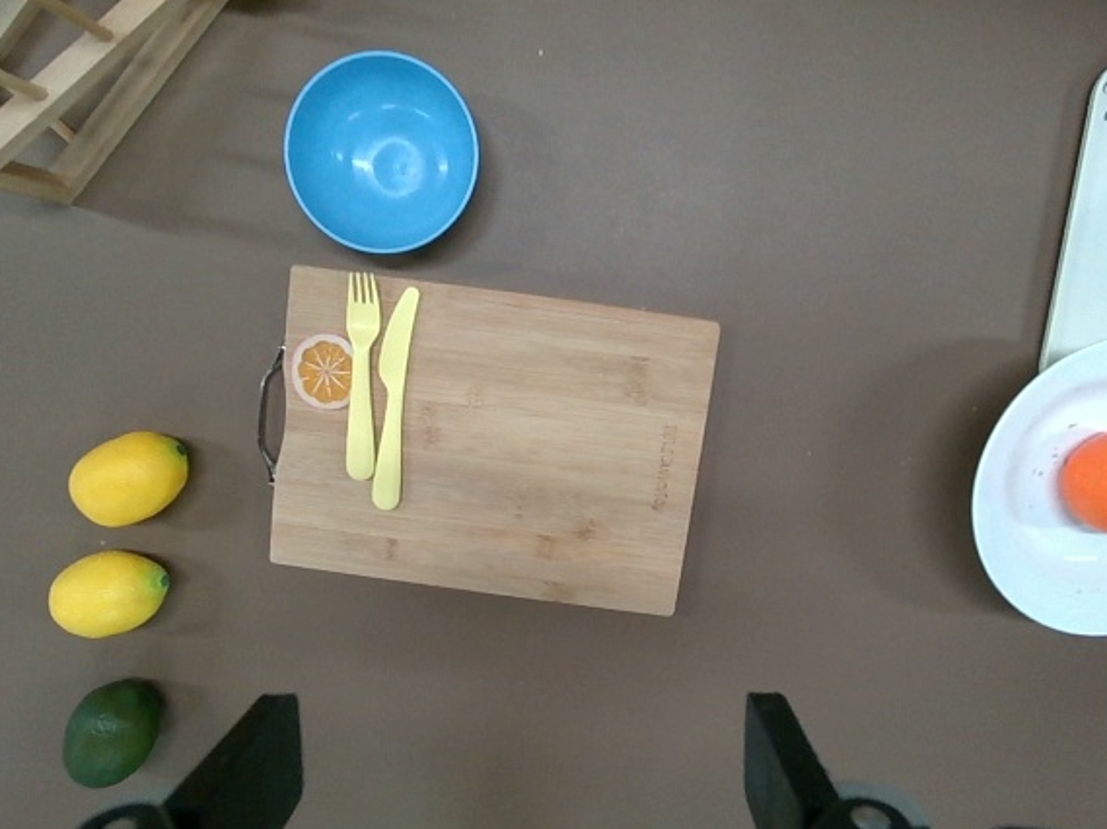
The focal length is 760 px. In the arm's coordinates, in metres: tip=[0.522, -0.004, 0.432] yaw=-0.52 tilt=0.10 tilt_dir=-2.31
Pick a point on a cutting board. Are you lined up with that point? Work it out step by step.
Cutting board: at (555, 411)
Going straight down, the gripper lands at: (570, 406)
Gap right in the picture ≈ -0.011 m
Gap up in the picture ≈ -0.004 m
Picture right, in the arm's axes = (cos(yaw), sin(yaw)) = (cos(-0.52), sin(-0.52)) = (0.868, -0.497)
Picture up, in the arm's axes = (-sin(yaw), cos(yaw)) = (0.497, 0.868)
Move = gap right * picture right + gap up * picture up = -0.011 * (0.868, -0.497) + (-0.004) * (0.497, 0.868) = (-0.012, 0.002) m
Target = tip + move = (0.522, -0.004) + (-0.012, 0.002) = (0.510, -0.002) m
Length of the move = sqrt((-0.012)^2 + 0.002^2) = 0.012 m
Lined up (within 0.02 m)? 0.012 < 0.02, so yes
